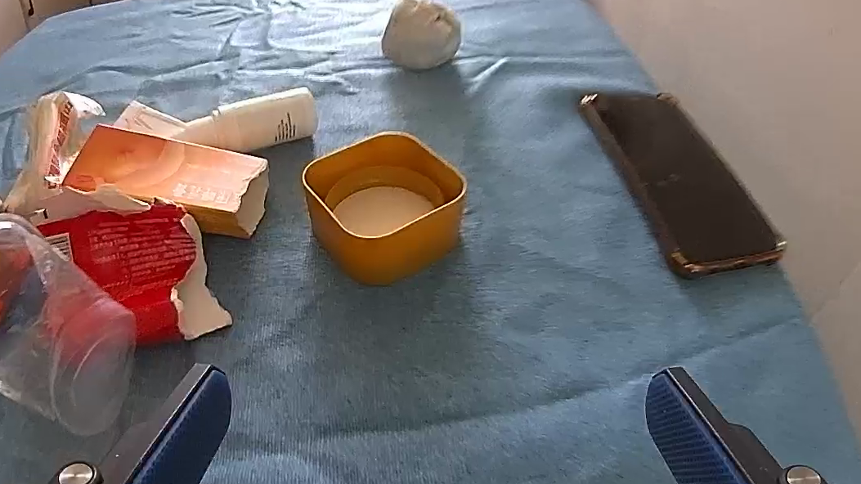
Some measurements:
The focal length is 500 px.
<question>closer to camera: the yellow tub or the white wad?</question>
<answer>yellow tub</answer>
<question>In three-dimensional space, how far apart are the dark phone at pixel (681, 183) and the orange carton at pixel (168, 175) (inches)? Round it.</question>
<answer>11</answer>
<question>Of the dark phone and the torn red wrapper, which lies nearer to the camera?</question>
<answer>torn red wrapper</answer>
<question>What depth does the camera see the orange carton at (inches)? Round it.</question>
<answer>9</answer>
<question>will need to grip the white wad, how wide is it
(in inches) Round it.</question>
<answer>2</answer>
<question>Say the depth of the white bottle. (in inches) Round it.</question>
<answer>11</answer>
